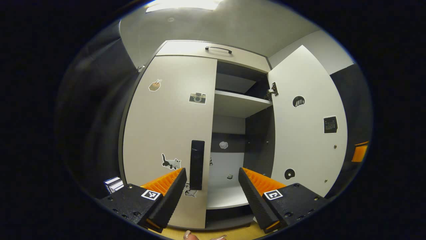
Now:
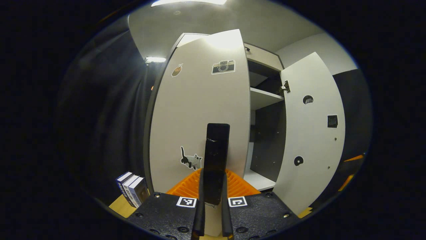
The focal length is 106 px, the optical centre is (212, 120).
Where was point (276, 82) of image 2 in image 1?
[264, 86]
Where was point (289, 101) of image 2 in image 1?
[278, 105]
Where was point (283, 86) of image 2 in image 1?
[270, 89]
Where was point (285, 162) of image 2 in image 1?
[274, 174]
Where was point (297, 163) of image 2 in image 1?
[287, 176]
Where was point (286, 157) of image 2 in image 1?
[275, 170]
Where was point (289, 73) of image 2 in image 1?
[276, 73]
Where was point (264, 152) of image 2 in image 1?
[254, 163]
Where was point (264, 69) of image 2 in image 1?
[250, 73]
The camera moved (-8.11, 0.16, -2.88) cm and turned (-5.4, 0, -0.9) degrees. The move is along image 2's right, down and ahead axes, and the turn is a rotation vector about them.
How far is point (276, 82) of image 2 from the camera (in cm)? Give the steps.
In image 1: (264, 86)
Lens distortion: too large to triangulate
Depth by eye ≈ 44.2 cm
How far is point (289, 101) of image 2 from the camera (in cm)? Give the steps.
In image 1: (278, 105)
Lens distortion: too large to triangulate
Depth by eye ≈ 35.0 cm
